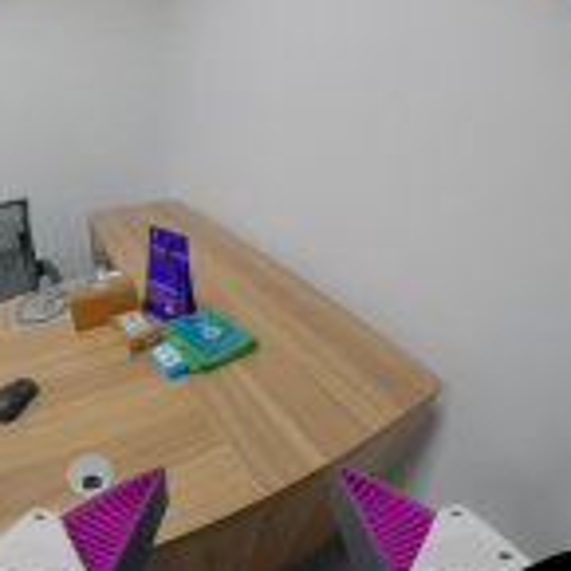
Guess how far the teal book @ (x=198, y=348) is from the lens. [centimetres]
about 61 cm
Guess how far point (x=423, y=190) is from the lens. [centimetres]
about 72 cm
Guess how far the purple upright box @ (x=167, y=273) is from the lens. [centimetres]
about 69 cm
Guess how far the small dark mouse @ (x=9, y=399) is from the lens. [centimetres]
about 40 cm
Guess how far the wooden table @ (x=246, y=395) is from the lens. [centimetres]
about 56 cm
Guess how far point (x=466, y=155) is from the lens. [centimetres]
about 61 cm
